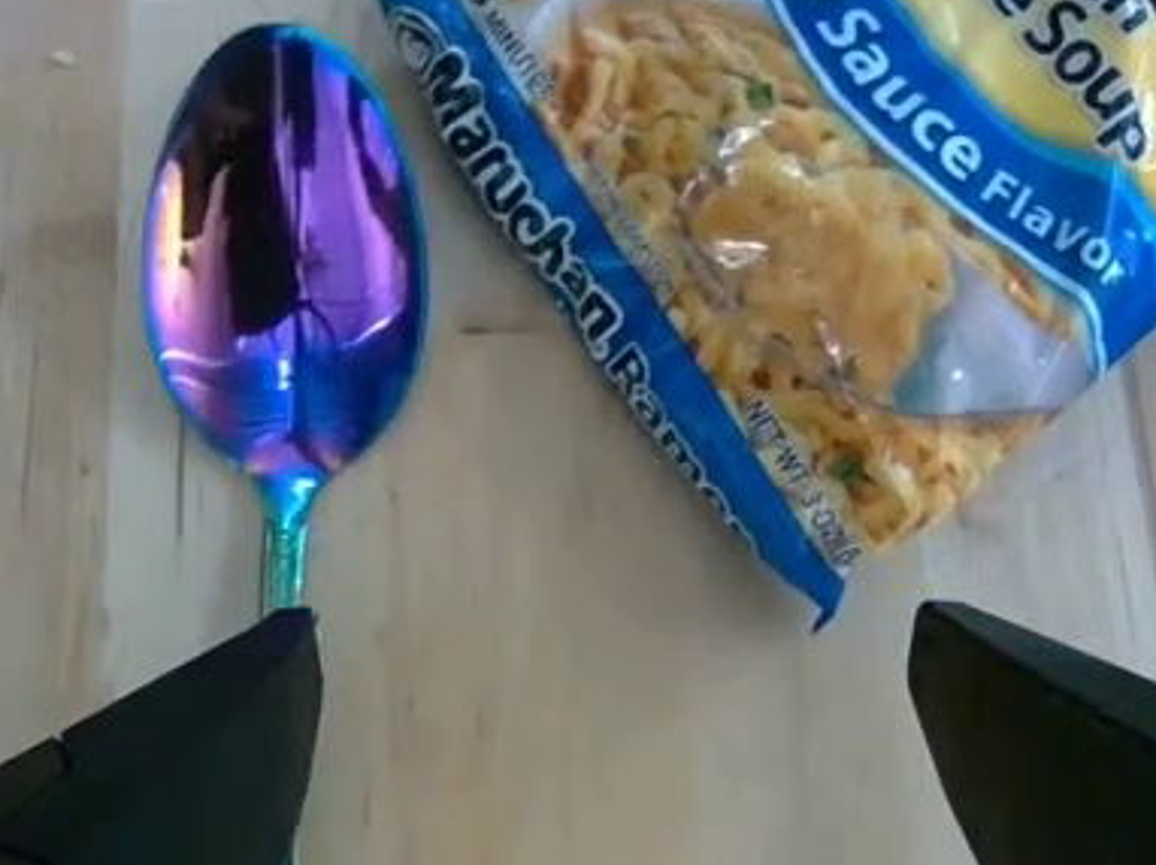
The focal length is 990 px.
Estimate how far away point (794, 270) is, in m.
0.145
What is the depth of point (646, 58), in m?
0.154
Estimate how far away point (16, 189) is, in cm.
16.3
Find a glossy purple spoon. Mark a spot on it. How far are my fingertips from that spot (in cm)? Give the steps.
Where the fingertips would meet: at (646, 663), depth ~ 10.9 cm
Glossy purple spoon: at (289, 258), depth ~ 14.1 cm
Forward = object depth - fingertip depth = 14.1 - 10.9 = 3.2 cm
Right of the fingertips ~ -4.8 cm
Down from the fingertips ~ -5.2 cm
Distance = sqrt(forward**2 + right**2 + down**2) = sqrt(3.2**2 + (-4.8)**2 + (-5.2)**2) = 7.8 cm
